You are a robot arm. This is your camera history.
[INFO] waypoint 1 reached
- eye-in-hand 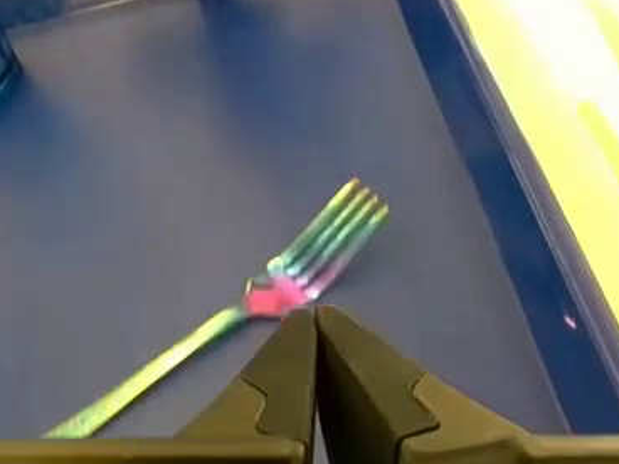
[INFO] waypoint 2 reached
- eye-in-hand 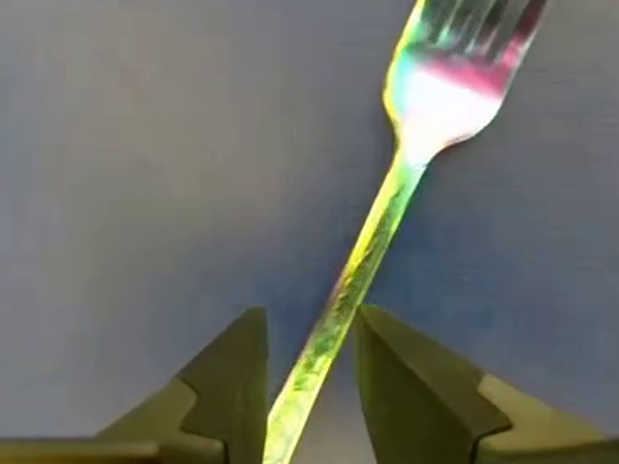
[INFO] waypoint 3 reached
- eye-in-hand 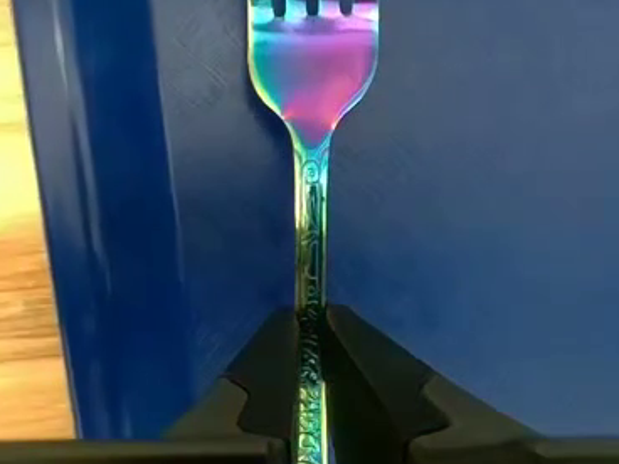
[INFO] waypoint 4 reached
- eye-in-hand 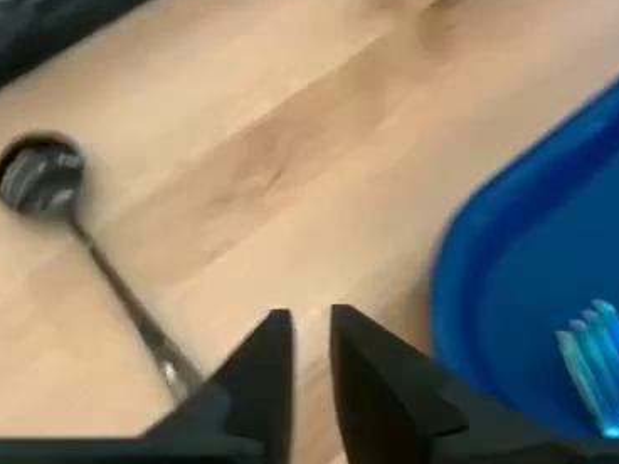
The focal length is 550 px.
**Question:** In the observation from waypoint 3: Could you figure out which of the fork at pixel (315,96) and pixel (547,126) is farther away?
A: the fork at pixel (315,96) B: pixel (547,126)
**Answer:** B

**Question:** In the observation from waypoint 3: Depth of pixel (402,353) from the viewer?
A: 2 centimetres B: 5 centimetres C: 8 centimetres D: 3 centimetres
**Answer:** C

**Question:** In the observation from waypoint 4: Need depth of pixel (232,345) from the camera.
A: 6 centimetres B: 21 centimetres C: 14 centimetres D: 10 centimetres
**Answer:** B

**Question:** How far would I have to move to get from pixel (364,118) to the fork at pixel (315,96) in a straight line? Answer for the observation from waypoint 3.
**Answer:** 2 centimetres.

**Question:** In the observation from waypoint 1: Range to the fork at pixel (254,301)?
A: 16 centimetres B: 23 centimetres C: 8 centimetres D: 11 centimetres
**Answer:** B

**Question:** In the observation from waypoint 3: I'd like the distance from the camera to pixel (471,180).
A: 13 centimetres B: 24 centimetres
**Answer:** A

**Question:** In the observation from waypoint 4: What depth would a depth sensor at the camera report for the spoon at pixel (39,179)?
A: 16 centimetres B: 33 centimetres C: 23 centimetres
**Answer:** C

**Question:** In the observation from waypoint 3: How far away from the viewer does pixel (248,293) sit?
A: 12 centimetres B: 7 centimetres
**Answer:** A

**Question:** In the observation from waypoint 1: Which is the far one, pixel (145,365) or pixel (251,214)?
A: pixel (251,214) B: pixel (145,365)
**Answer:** A

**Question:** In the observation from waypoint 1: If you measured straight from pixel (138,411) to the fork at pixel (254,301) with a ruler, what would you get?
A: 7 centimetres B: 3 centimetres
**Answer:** A

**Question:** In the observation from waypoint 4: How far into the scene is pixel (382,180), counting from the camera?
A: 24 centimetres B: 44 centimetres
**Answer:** A

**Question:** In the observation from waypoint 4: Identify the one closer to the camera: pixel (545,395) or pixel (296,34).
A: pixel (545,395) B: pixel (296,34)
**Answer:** A

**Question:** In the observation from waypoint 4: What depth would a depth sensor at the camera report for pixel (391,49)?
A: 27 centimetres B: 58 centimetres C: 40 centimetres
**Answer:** A

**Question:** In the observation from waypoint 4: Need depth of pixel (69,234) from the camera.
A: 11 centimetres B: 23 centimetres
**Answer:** B

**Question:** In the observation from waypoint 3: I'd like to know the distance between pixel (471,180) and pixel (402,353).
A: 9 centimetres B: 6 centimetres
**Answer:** B

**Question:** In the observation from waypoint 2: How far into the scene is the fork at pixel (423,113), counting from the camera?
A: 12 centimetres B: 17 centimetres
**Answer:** A

